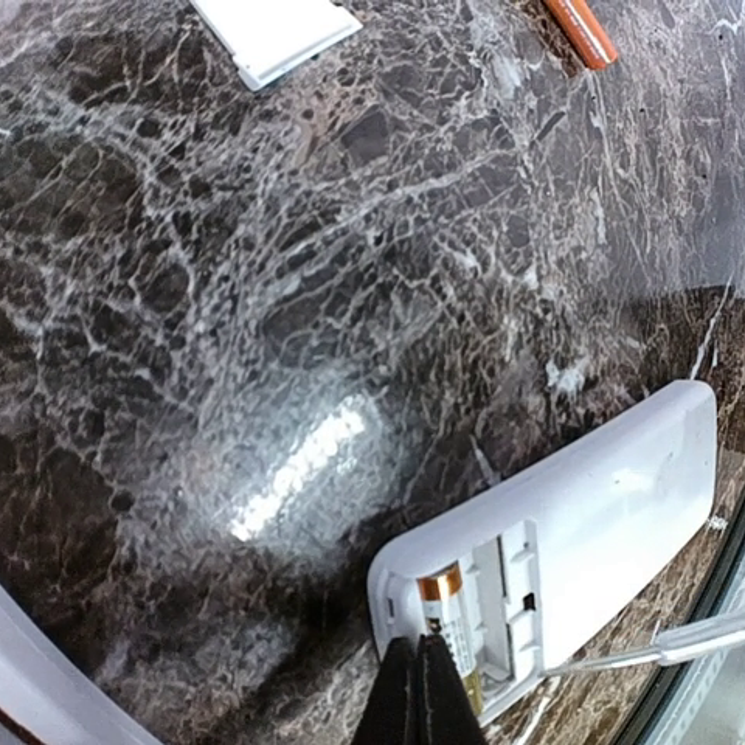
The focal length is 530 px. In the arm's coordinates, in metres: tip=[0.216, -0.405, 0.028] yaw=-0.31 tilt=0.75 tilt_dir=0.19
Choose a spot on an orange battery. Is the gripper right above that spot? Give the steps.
Orange battery: at (585, 45)
Going straight down, the gripper lands at: (377, 628)
Error right in the picture ≈ 0.070 m
Error up in the picture ≈ 0.143 m
Picture right, in the arm's axes = (cos(yaw), sin(yaw)) = (cos(-0.31), sin(-0.31)) = (0.952, -0.305)
Picture up, in the arm's axes = (-sin(yaw), cos(yaw)) = (0.305, 0.952)
Move = error right · picture right + error up · picture up = 0.070 · (0.952, -0.305) + 0.143 · (0.305, 0.952) = (0.110, 0.115) m
Goal = tip + move = (0.216, -0.405) + (0.110, 0.115) = (0.326, -0.290) m
Distance to move = √(0.110² + 0.115²) = 0.159 m
Lined up (within 0.02 m)? 0.159 ≥ 0.02, so no
